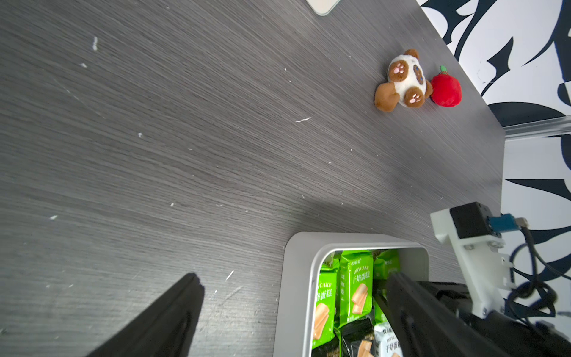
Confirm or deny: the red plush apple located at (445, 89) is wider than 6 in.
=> no
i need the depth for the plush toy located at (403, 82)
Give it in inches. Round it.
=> around 12 in
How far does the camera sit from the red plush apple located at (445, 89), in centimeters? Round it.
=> around 37 cm
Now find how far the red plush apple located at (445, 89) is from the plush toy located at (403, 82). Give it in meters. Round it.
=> around 0.14 m
